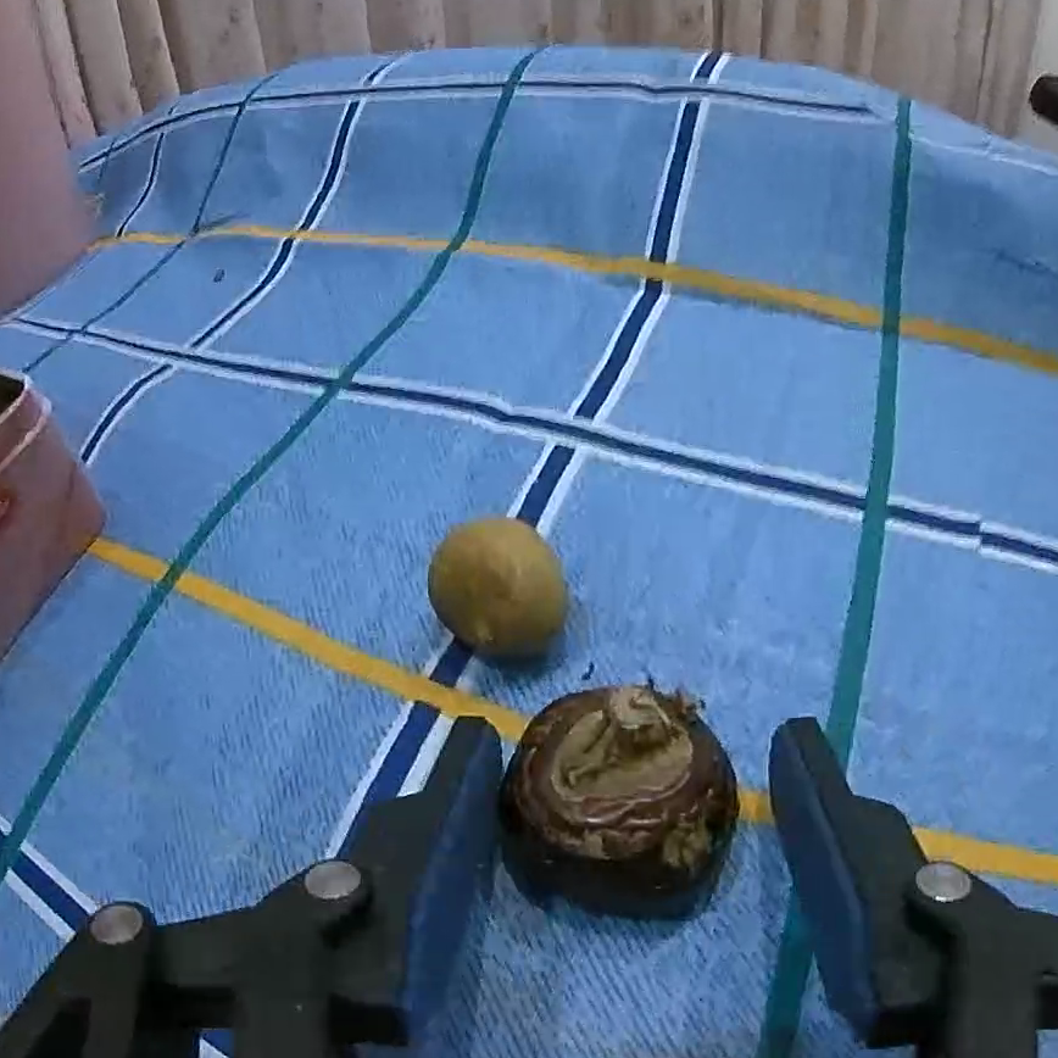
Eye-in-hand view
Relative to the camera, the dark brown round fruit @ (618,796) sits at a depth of 11 centimeters.
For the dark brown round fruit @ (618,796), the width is 4 centimeters.
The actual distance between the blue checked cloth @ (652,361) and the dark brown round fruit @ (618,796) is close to 14 centimeters.
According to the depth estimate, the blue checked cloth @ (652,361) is 21 centimeters from the camera.
